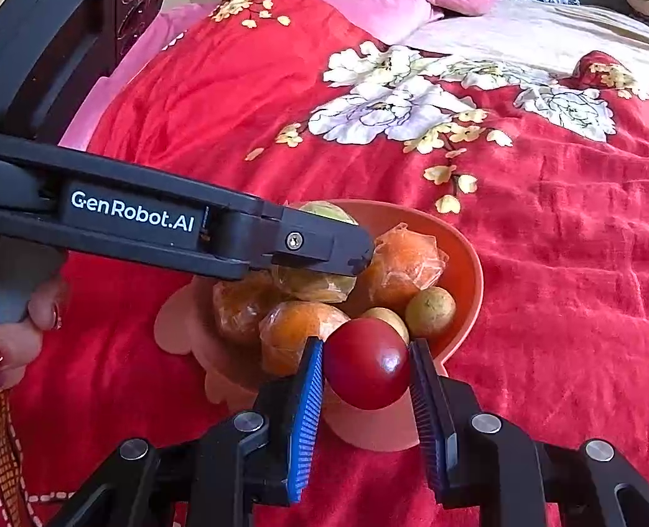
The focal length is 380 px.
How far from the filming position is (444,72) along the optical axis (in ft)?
1.353

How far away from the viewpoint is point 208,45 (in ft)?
1.230

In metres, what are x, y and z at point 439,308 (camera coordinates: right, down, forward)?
(0.047, 0.019, 0.153)

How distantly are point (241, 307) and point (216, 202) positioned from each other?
4.24 inches

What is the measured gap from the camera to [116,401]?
0.177 metres

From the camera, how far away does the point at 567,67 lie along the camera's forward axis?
44.7cm

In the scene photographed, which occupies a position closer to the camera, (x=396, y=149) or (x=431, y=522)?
(x=431, y=522)

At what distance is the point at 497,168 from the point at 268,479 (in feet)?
0.766

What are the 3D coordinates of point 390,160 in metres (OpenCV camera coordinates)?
(0.048, -0.076, 0.273)

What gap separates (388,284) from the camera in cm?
16.5

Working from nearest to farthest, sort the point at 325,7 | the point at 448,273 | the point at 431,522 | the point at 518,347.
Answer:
the point at 431,522 → the point at 518,347 → the point at 448,273 → the point at 325,7

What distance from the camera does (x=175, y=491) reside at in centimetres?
6.6

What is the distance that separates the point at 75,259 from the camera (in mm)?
265

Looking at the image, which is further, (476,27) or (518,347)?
(476,27)

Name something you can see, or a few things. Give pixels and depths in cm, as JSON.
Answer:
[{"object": "bowl", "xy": [464, 276], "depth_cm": 16.4}, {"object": "small red fruit", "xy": [368, 363], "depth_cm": 11.2}]

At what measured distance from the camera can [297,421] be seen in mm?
82

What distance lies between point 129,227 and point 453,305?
0.420ft

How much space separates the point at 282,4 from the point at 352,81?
0.154 meters
